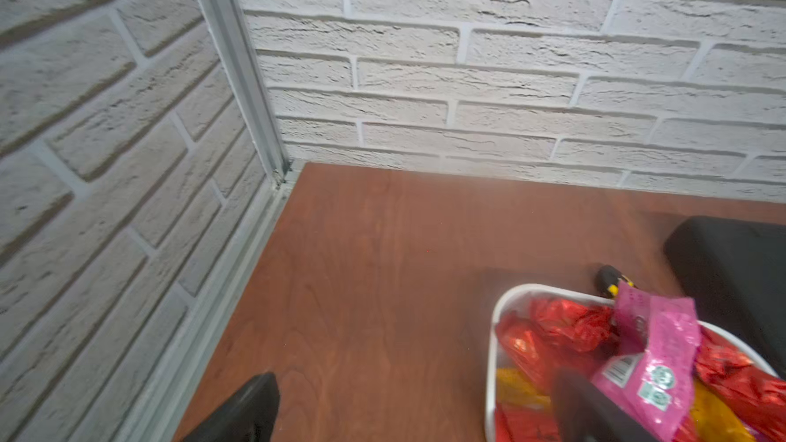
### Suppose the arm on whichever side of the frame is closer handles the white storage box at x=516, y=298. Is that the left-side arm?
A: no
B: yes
A

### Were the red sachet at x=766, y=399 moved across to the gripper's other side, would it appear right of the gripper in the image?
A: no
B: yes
A

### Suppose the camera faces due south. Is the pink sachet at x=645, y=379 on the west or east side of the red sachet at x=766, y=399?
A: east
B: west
A

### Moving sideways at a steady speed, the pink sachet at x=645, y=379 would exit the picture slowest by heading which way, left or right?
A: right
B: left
B

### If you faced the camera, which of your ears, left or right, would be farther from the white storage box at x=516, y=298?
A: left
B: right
B

